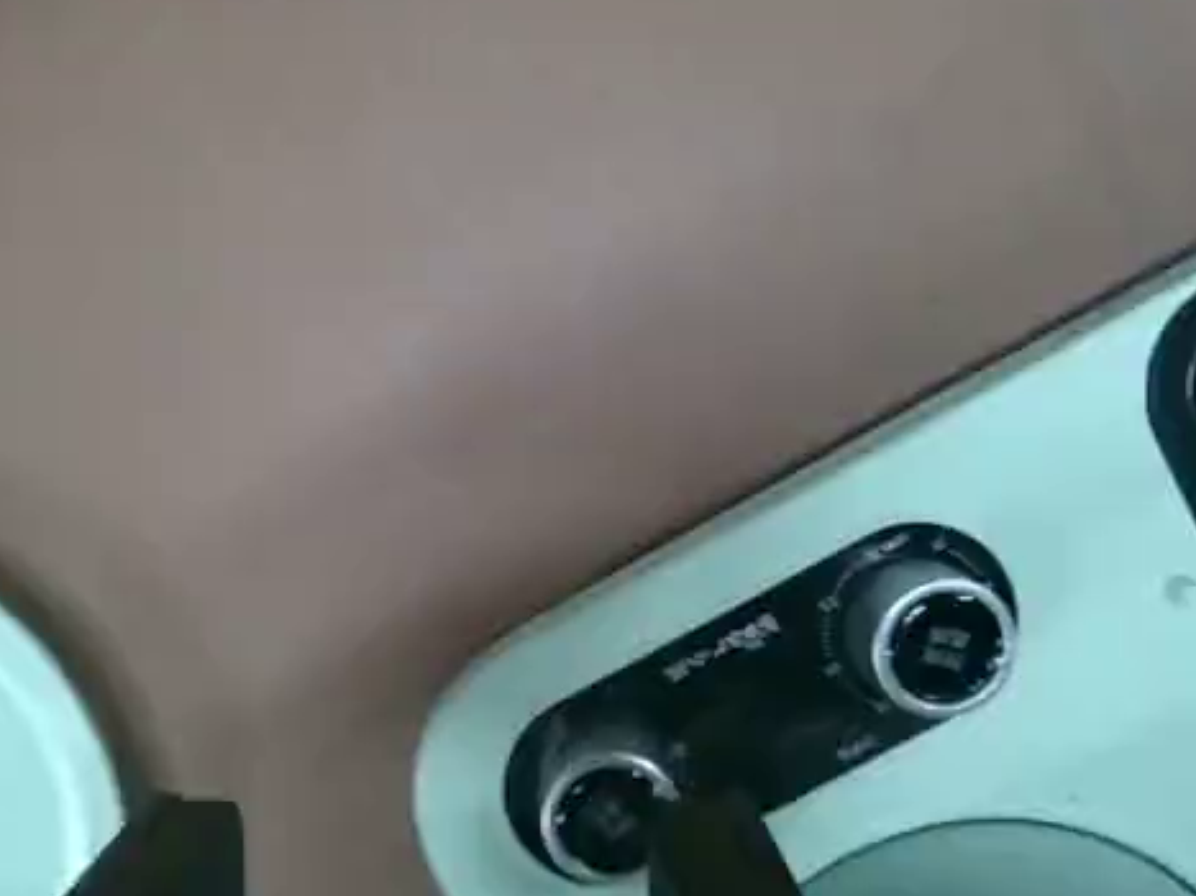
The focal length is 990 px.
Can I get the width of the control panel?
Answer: 48 millimetres
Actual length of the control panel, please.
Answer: 127 millimetres
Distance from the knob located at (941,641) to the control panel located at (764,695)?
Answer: 41 millimetres
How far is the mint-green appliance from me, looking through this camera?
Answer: 225 millimetres
